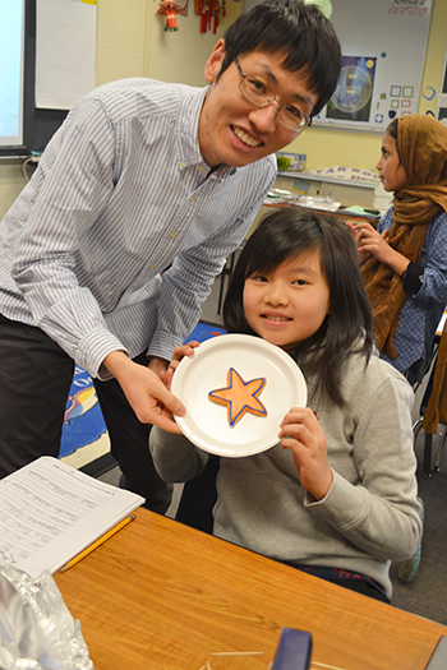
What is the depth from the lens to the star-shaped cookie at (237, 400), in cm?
105.2
